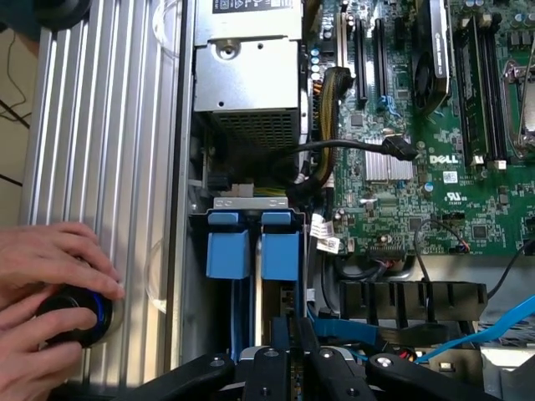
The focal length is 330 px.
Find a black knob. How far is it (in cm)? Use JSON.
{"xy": [54, 14], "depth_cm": 41.6}
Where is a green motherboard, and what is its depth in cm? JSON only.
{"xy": [478, 191], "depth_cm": 31.7}
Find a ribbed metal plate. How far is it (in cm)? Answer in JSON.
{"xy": [99, 162], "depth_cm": 39.0}
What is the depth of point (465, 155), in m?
0.322
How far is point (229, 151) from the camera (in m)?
0.246
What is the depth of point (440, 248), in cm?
31.2
